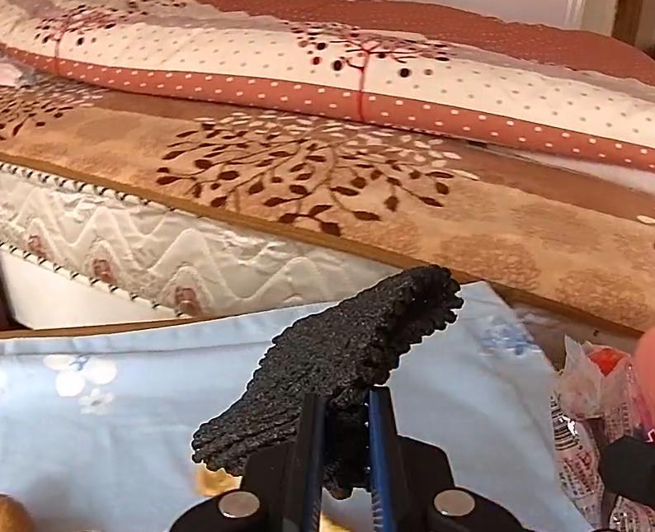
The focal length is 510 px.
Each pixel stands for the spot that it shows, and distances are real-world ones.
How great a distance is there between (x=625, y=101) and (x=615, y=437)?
0.611 metres

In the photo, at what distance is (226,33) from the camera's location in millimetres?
761

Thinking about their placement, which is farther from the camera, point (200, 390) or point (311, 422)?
point (200, 390)

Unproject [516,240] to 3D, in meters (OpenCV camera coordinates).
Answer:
(0.195, -0.027, 0.499)

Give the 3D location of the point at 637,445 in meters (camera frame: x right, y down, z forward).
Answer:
(0.093, 0.054, 0.125)

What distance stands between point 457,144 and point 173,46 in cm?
49.3

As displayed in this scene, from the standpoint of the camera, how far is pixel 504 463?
0.277 metres

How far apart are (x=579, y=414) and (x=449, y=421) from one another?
0.160 meters

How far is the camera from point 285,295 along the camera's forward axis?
59.4 cm

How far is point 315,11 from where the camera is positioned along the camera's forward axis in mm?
1439

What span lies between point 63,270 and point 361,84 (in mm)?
535

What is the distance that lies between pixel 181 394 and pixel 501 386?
0.210 m

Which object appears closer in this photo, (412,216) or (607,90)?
(412,216)

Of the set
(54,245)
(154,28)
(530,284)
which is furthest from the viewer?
(154,28)

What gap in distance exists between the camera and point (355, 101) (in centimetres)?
69.6

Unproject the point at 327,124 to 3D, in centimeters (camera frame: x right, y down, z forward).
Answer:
(-0.1, -20.5, 72.2)

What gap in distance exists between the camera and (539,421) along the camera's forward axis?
0.299 meters

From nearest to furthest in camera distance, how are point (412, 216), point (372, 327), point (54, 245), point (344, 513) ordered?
1. point (372, 327)
2. point (344, 513)
3. point (412, 216)
4. point (54, 245)

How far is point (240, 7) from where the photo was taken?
1.424 metres

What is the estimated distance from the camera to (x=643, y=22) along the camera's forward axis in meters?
2.696

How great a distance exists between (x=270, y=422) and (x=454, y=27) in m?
1.462

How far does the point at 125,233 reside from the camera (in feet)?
2.118

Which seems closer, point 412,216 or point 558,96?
point 412,216
